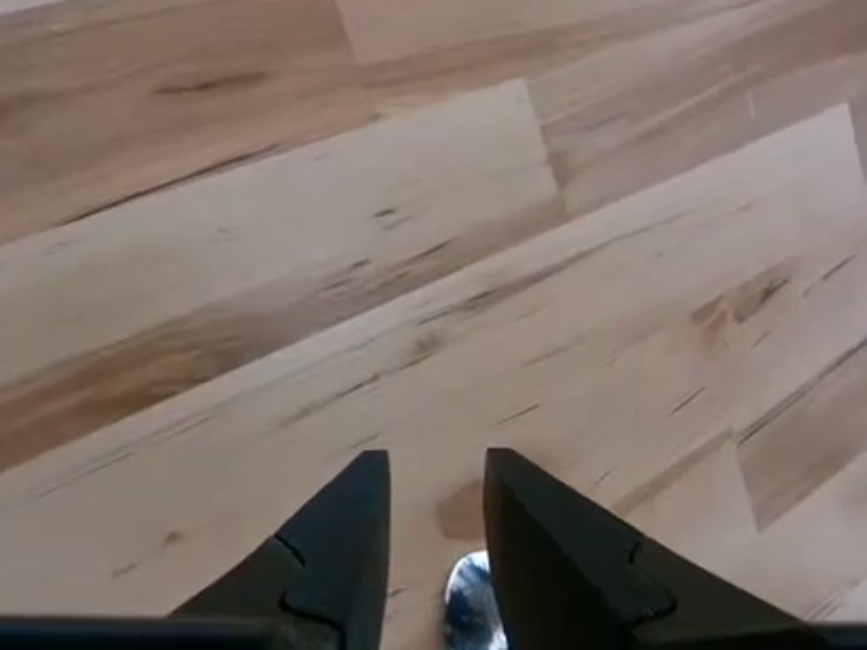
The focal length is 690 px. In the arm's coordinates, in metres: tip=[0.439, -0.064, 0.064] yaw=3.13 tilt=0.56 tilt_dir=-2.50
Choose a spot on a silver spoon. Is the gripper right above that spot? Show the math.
Silver spoon: at (474, 636)
Where the gripper would land: (303, 436)
Offset right in the image ≈ 0.049 m
Offset up in the image ≈ -0.058 m
Image right, in the arm's axes = (cos(yaw), sin(yaw)) = (cos(3.13), sin(3.13)) = (-1.000, 0.012)
Image up, in the arm's axes = (-sin(yaw), cos(yaw)) = (-0.012, -1.000)
Move = offset right × image right + offset up × image up = 0.049 × (-1.000, 0.012) + (-0.058) × (-0.012, -1.000) = (-0.048, 0.059) m
New position = tip + move = (0.439, -0.064) + (-0.048, 0.059) = (0.391, -0.005) m
Distance to move = √((-0.048)² + 0.059²) = 0.076 m
Lined up (within 0.02 m)? 0.076 ≥ 0.02, so no
